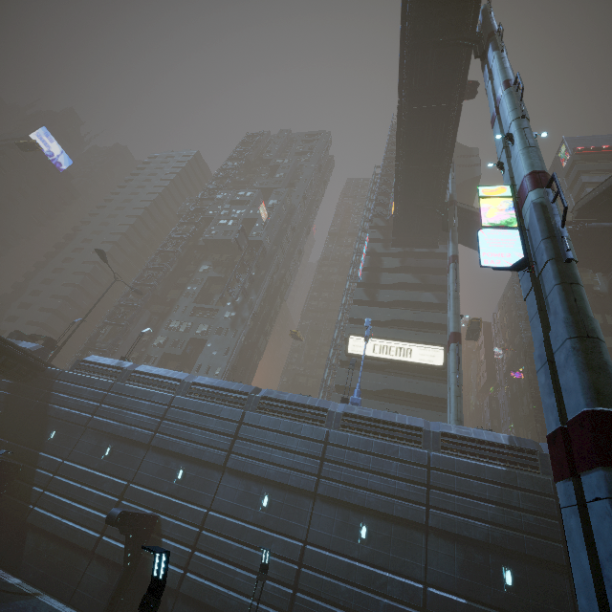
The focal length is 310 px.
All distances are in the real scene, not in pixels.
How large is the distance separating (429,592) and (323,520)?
5.63 m

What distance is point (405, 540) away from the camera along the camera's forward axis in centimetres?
1561

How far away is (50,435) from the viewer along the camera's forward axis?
75.9 ft

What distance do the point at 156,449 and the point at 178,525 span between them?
5.18 meters

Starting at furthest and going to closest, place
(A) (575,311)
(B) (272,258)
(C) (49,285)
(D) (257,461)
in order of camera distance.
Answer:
(C) (49,285), (B) (272,258), (D) (257,461), (A) (575,311)

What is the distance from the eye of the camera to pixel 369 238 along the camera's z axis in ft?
154

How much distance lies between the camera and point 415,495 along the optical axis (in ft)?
54.1

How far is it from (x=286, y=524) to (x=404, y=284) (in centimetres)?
3137

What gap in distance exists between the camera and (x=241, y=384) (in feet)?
77.7

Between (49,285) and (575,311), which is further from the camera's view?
(49,285)

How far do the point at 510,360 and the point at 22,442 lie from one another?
57533 millimetres

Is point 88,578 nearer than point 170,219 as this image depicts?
Yes

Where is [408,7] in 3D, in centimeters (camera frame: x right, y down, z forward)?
(824, -2396, 2453)

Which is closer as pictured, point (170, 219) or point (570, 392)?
point (570, 392)

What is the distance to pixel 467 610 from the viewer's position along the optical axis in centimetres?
1360

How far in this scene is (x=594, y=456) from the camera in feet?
19.6

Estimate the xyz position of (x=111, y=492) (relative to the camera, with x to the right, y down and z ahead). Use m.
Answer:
(-12.47, 11.98, 19.61)

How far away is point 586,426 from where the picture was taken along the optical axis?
632 centimetres

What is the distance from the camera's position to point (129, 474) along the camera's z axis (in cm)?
2031

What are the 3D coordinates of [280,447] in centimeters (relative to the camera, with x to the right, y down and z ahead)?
(-160, 893, 1938)

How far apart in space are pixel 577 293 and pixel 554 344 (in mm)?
1483

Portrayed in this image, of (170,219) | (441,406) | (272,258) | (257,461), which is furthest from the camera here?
(170,219)

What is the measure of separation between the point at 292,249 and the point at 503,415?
45790mm
